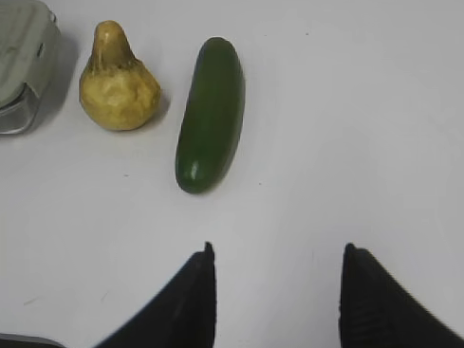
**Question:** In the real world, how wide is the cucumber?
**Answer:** 2.0 inches

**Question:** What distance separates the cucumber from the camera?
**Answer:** 15.6 inches

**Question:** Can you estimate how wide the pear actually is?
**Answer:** 2.4 inches

